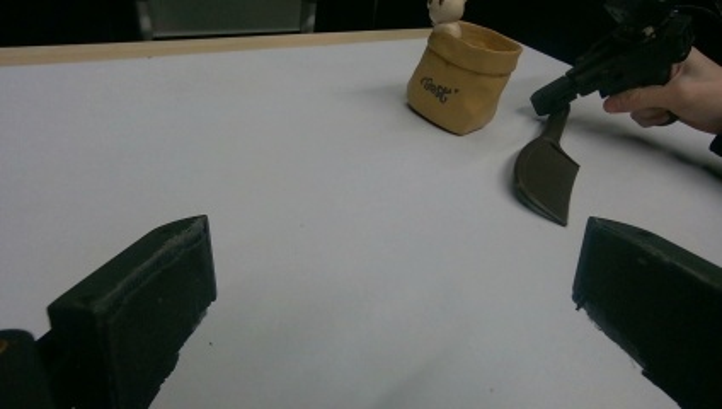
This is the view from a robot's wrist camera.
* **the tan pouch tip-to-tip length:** 10.1 centimeters
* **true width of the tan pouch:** 7.2 centimeters
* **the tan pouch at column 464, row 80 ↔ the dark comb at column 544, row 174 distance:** 10.0 centimeters
